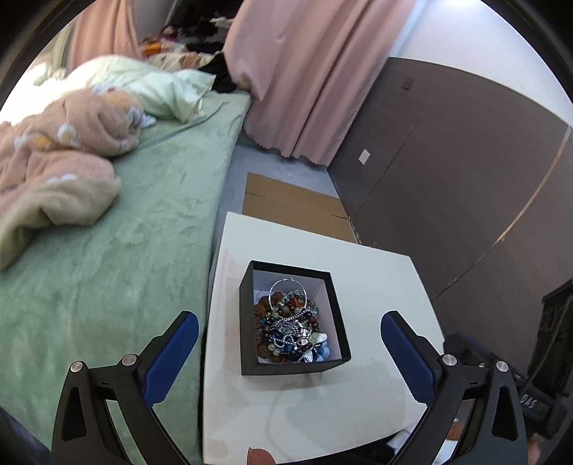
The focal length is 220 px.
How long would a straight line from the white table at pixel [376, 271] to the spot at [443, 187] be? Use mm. 646 millimeters
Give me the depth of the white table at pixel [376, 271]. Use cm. 41.0 centimeters
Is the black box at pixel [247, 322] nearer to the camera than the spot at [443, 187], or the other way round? The black box at pixel [247, 322]
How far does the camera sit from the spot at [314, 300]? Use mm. 272 millimeters
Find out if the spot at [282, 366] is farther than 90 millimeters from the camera Yes
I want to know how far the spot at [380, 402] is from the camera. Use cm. 22.6 centimeters
